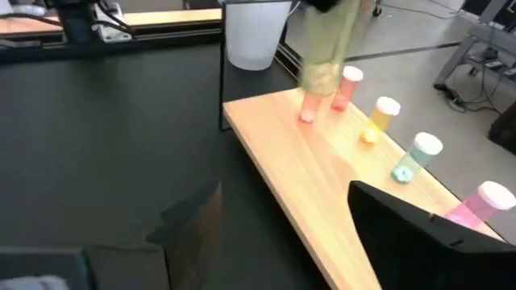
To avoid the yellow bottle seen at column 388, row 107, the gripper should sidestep left.
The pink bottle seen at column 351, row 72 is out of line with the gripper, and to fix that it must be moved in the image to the left.
